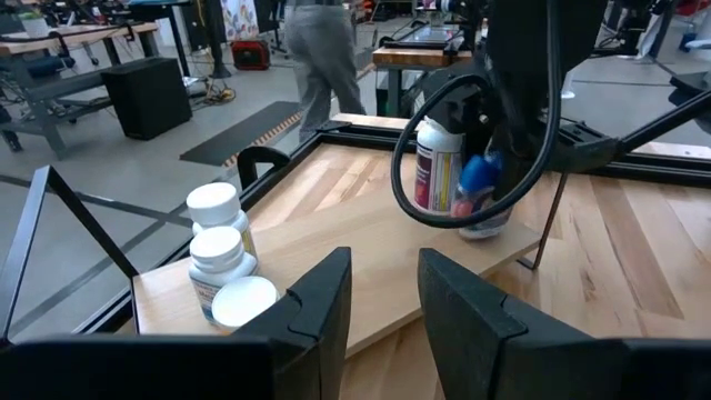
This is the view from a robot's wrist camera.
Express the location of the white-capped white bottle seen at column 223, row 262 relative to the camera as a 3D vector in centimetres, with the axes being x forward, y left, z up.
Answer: 27.7, 10.3, -4.6
